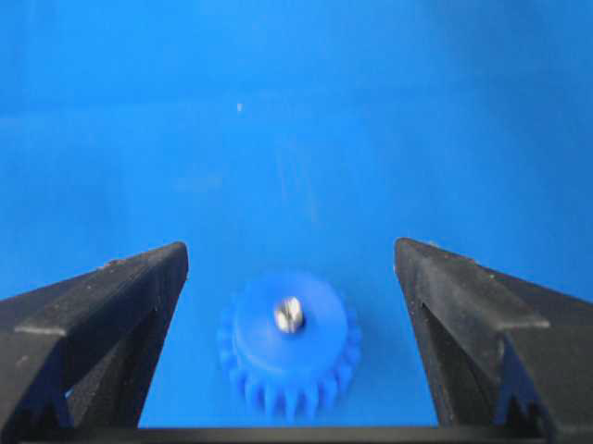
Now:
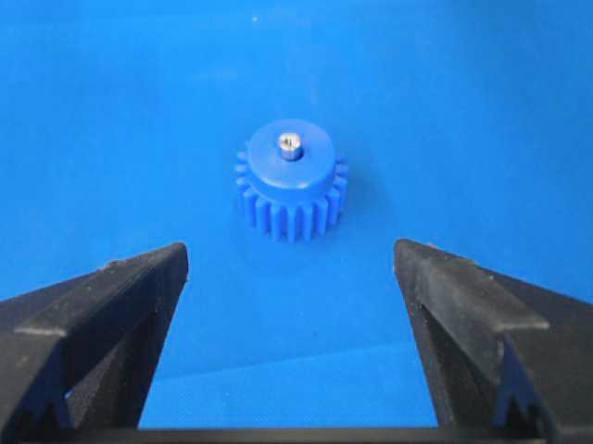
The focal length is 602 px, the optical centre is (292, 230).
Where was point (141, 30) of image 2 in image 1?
[99, 122]
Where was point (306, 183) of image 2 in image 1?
[310, 367]
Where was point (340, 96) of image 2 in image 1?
[342, 209]
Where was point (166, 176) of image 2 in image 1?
hidden
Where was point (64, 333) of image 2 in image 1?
on the gripper
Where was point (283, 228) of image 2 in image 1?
[280, 406]
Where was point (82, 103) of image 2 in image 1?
[27, 225]
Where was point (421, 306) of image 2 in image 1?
on the gripper
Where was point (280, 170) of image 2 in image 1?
[276, 348]
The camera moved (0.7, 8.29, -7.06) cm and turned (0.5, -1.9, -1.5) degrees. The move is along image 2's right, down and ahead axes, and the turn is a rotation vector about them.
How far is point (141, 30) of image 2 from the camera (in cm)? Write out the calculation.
In image 1: (99, 122)
Lens distortion: small
With the camera's turn undone = (99, 122) rotated by (-0.5, 1.9, 1.5) degrees = (124, 124)
Disparity in y = 124 - 30 = 94 px
Pixels from centre = 124 - 230 = -106 px
Depth = (focal length · move down - pixels from centre · move ahead) / disparity = (602 · 8.29 - (-106) · (-7.06)) / 94 = (4990.58 - 748.36) / 94 = 4242.22 / 94 = 45.1 cm
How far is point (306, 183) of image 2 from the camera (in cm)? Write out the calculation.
In image 1: (310, 367)
Lens distortion: small
With the camera's turn undone = (310, 367) rotated by (-0.5, 1.9, 1.5) degrees = (326, 373)
Disparity in y = 373 - 183 = 190 px
Pixels from centre = 373 - 230 = 143 px
Depth = (focal length · move down - pixels from centre · move ahead) / disparity = (602 · 8.29 - 143 · (-7.06)) / 190 = (4990.58 - (-1009.58)) / 190 = 6000.16 / 190 = 31.6 cm
